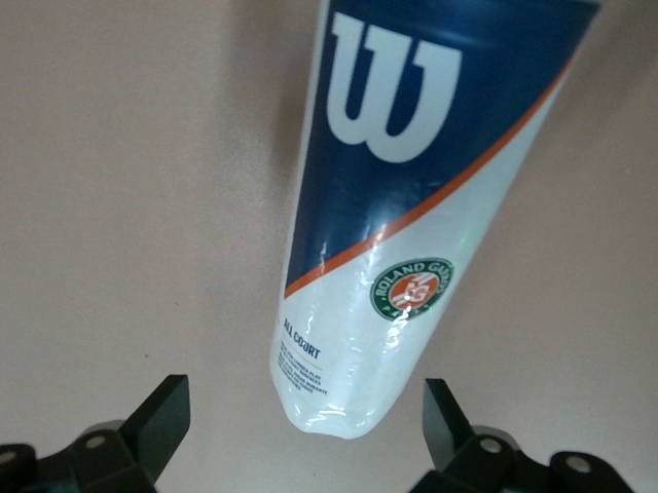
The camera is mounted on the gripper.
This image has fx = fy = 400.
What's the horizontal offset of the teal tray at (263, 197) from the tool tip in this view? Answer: not in this picture
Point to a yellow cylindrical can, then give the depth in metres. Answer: not in this picture
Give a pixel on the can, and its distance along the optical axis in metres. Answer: (411, 205), 0.114 meters
